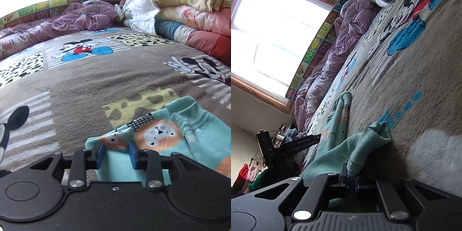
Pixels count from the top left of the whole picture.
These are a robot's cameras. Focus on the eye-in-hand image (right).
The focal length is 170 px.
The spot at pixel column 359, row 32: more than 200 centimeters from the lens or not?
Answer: no
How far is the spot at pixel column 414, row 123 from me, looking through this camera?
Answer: 11.9 centimeters
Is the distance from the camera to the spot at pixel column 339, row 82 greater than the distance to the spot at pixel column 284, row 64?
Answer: no
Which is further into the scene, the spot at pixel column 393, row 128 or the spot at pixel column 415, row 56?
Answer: the spot at pixel column 415, row 56
